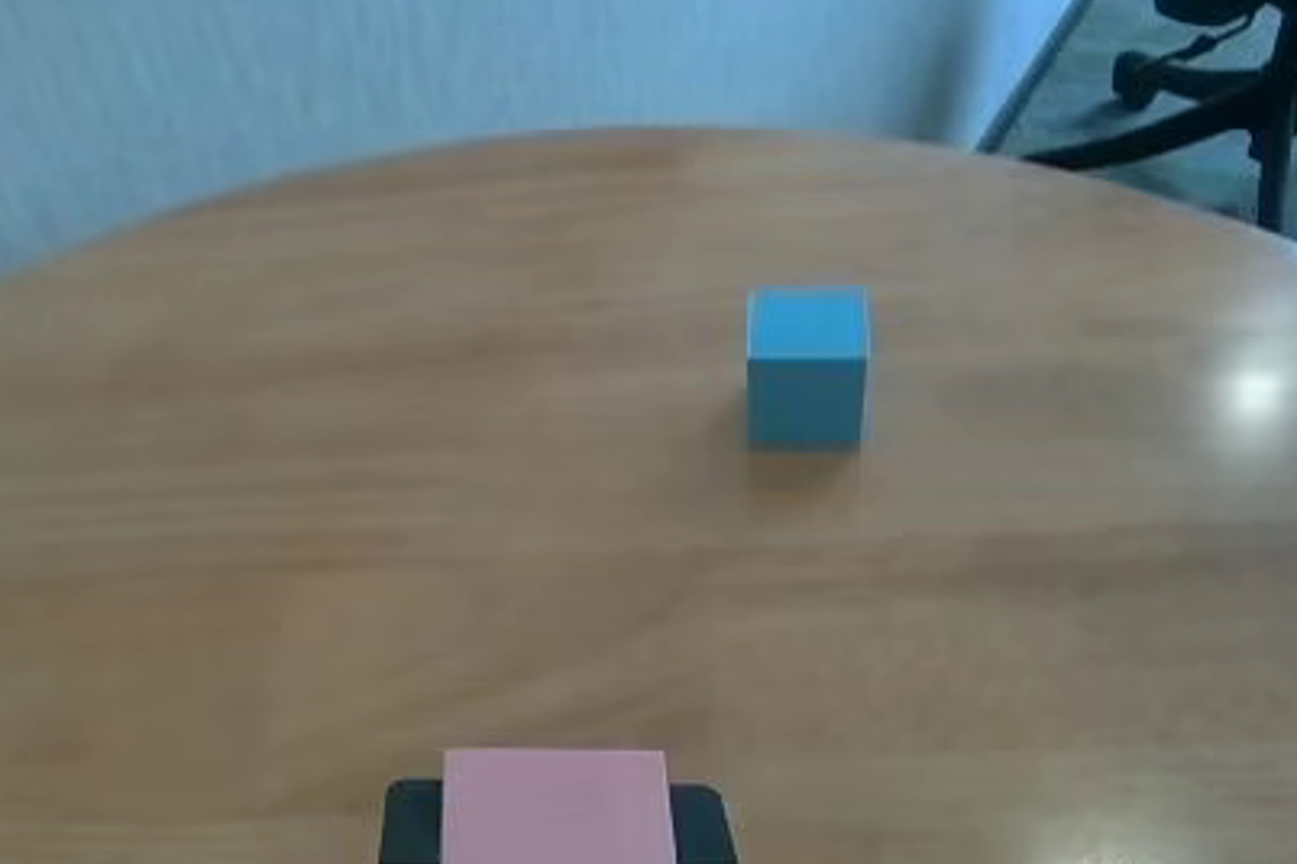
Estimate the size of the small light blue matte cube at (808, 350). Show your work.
Real span ≈ 4.2 cm
Edge pixels: (808, 289), (808, 448)
Apparent span = 448 − 289 = 159 px
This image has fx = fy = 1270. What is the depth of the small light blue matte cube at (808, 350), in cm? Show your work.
Depth = focal length × real span / apparent span = 1270 × 4.2 / 159 = 33.5 cm
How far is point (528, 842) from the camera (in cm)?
15.2
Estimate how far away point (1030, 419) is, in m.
0.335
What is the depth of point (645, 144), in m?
0.474
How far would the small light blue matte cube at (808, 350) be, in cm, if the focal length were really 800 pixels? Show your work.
Depth = focal length × real span / apparent span = 800 × 4.2 / 159 = 21.1 cm
